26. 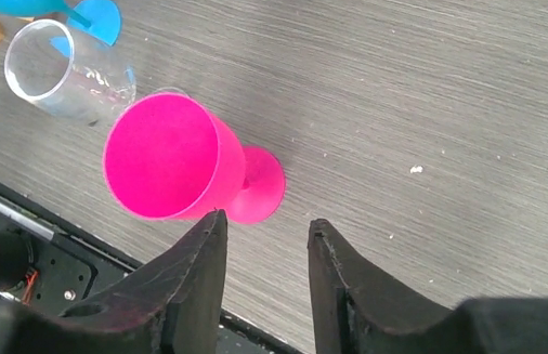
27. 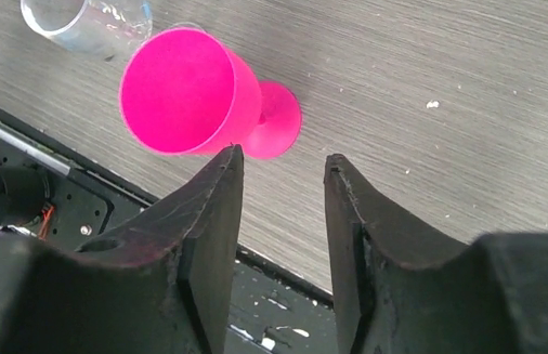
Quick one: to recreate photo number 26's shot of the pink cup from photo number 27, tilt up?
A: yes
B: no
A
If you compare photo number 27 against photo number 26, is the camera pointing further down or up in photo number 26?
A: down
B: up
B
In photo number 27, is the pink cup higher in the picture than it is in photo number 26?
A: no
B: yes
B
